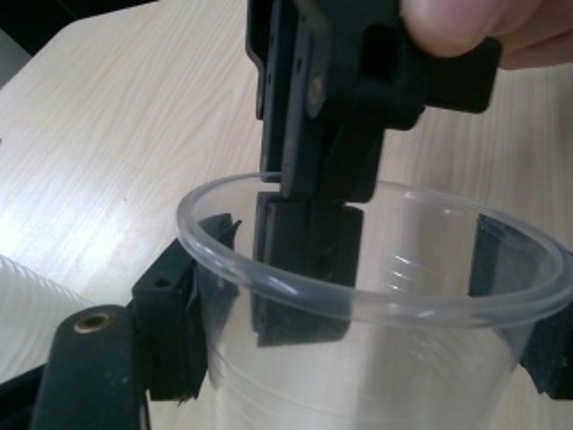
**What is the distance between the camera and point (418, 172), in centimeters?**
19.8

**How far is point (330, 201) to point (95, 22), in centimeters?**
55.7

**Point (330, 201) and point (43, 165): which of them is farther from the lens?**
point (43, 165)

**distance from point (418, 172) to point (185, 359), in centimeters?**
16.0

**How far from the camera would you say point (534, 181) is, in centimeters?**
17.2

**As seen in the photo, which lies farther from the camera: point (95, 22) or point (530, 133)?**
point (95, 22)

